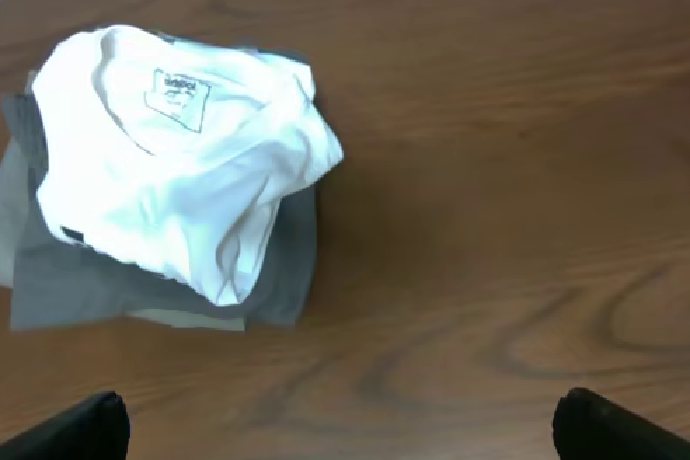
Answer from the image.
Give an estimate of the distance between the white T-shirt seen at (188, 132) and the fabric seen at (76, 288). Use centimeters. Approx. 15.8 cm.
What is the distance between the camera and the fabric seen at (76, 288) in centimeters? Approx. 37.1 cm.
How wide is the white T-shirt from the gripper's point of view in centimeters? Approx. 22.7 cm.
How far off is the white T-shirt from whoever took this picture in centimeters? Approx. 36.3 cm.
